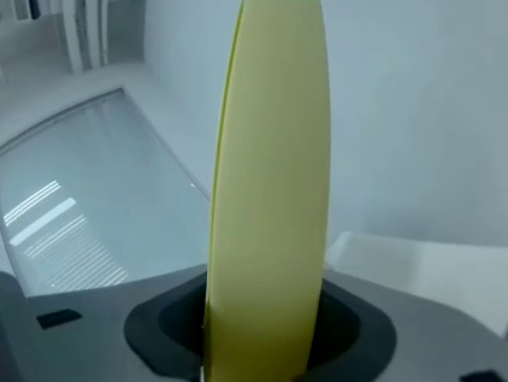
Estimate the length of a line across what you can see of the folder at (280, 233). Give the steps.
True span ≈ 4.8 cm
Opposite edges: (209, 229), (326, 237)
Span in pixels = √((326 - 209)² + (237 - 229)²) = 117 px
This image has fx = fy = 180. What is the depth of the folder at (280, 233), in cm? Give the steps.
Distance = focal length · true span / span in pixels = 180 · 4.8 / 117 = 7.4 cm
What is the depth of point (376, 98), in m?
0.539
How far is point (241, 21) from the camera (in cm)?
8.1
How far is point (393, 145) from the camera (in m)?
0.571
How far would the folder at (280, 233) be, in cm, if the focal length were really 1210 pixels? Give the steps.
Distance = focal length · true span / span in pixels = 1210 · 4.8 / 117 = 49.6 cm
